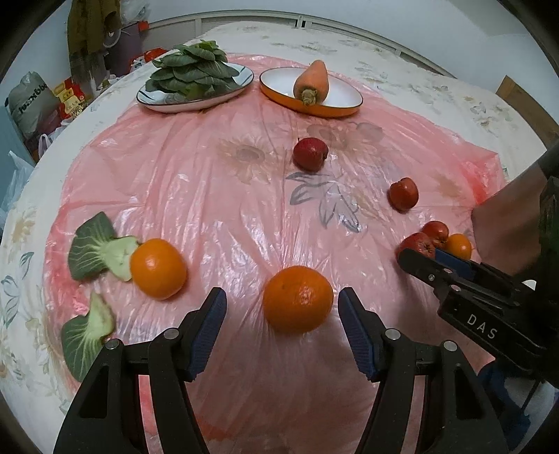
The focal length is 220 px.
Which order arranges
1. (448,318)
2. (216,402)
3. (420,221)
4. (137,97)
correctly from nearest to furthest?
(448,318) < (216,402) < (420,221) < (137,97)

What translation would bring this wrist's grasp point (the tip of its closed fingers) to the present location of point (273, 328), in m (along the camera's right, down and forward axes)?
(-0.005, 0.026, 0.001)

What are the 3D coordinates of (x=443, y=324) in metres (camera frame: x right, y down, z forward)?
(0.149, 0.082, 0.141)

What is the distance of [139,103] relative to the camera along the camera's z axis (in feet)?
0.770

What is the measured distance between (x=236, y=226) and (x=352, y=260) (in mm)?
94

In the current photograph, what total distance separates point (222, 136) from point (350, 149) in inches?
5.81

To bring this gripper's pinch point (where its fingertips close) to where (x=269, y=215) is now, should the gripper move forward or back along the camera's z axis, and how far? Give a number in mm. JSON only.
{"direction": "forward", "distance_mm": 38}

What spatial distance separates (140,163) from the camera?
6.71 inches

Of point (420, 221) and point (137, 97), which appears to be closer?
point (420, 221)

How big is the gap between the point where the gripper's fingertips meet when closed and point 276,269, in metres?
0.022

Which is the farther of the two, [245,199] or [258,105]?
[258,105]

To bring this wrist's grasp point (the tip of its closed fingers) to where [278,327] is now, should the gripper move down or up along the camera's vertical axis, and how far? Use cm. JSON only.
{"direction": "down", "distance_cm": 2.2}

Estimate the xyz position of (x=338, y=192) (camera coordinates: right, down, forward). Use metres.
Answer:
(0.054, -0.041, 0.194)

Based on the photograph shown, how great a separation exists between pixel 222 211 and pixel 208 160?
60 mm

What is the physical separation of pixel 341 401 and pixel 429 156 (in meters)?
0.339

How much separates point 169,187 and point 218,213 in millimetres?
53

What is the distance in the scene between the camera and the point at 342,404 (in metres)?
0.110

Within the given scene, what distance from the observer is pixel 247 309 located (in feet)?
0.443

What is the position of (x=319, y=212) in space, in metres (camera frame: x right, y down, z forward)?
(0.033, -0.020, 0.179)

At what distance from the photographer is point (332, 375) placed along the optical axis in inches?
4.75

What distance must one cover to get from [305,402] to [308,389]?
0.011m

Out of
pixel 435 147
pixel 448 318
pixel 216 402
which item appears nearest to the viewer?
pixel 448 318

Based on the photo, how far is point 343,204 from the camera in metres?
0.188

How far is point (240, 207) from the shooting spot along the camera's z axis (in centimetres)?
16.7

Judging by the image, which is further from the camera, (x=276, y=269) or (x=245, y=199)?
(x=245, y=199)

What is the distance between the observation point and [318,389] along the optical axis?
0.115 m

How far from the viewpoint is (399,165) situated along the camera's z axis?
0.231 metres
